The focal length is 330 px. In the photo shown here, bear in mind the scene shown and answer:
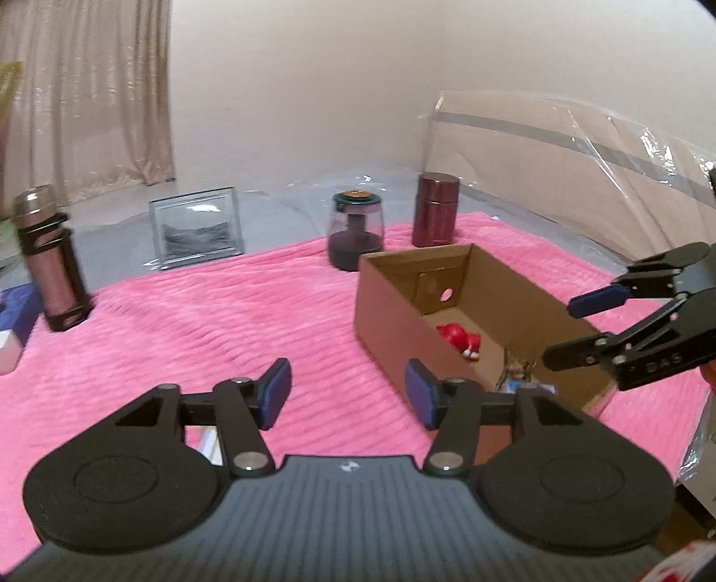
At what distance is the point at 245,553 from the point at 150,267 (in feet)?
2.750

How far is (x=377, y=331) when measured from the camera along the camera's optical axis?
17.40 inches

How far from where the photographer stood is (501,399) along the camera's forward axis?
0.305 feet

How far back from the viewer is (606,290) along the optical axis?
20.3 cm

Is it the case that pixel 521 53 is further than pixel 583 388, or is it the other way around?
pixel 521 53

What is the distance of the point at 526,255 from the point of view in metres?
0.813

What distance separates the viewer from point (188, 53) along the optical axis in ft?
3.060

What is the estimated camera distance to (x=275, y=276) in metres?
0.677

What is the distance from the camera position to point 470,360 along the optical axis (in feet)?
1.550

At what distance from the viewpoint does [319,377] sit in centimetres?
44.8

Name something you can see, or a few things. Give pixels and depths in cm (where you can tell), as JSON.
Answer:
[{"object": "open cardboard box", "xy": [389, 305], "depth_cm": 39.8}, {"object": "dark red flask", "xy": [436, 211], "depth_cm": 79.5}, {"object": "red figurine", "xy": [459, 338]}, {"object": "green-lidded purple jar", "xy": [356, 231], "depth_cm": 69.6}, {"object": "pink bottle", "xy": [49, 260]}]

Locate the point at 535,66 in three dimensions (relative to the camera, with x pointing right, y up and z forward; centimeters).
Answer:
(77.7, 90.4, 100.5)

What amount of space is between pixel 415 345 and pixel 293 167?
1198 millimetres

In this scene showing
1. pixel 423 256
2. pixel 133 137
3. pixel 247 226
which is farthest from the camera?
pixel 133 137

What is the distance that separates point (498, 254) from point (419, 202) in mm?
250

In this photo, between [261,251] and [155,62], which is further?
[155,62]

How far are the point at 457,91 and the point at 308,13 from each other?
32.08 inches

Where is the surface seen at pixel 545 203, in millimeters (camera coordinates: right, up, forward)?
(765, 310, 1110)
